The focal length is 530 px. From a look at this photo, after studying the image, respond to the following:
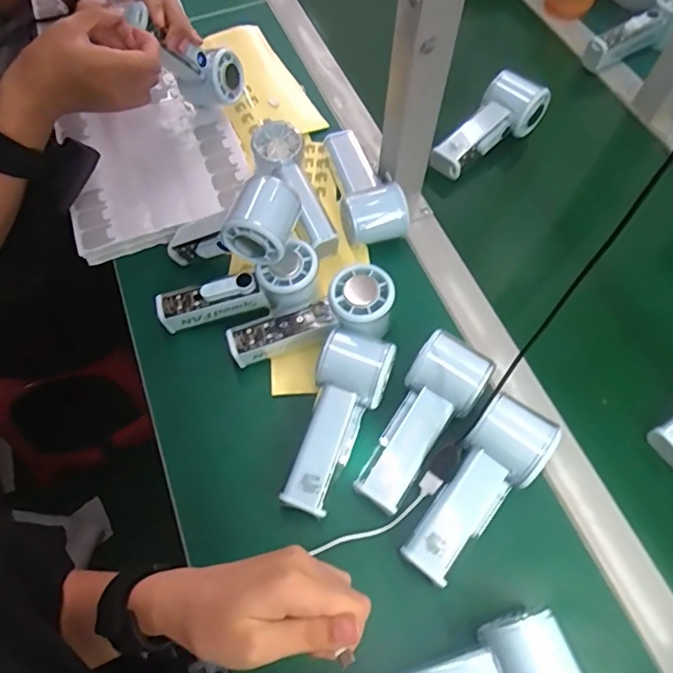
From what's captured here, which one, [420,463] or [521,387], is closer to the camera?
[420,463]

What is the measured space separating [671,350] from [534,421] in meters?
0.41

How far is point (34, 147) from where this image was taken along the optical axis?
47.7 centimetres

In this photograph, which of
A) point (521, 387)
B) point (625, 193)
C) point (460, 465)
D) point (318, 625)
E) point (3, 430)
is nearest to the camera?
point (318, 625)

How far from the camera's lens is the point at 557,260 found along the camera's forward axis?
88.4 cm

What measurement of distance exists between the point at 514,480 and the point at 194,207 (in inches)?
16.12

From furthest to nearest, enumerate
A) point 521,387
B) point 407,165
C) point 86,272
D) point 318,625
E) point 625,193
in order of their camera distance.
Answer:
point 625,193 > point 86,272 > point 407,165 > point 521,387 > point 318,625

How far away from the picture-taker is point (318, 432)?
1.431ft

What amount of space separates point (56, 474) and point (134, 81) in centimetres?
92.0

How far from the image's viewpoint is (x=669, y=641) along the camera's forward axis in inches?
16.79

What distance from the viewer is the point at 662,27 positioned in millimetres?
674

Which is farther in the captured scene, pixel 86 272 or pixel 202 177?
pixel 86 272

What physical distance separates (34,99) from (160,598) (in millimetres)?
392

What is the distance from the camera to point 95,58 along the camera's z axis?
0.44 m

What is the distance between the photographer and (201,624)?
293 millimetres

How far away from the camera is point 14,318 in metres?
0.68

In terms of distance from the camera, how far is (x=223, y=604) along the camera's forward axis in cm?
29.2

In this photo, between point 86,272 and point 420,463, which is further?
point 86,272

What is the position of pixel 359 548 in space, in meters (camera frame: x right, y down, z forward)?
(0.018, 0.171, 0.432)

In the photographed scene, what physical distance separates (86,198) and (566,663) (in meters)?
0.58

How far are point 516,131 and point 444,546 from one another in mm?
478

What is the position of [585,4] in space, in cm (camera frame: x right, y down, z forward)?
(34.6, -46.2, 72.9)

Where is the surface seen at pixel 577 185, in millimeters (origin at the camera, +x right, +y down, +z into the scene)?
(362, -227, 798)
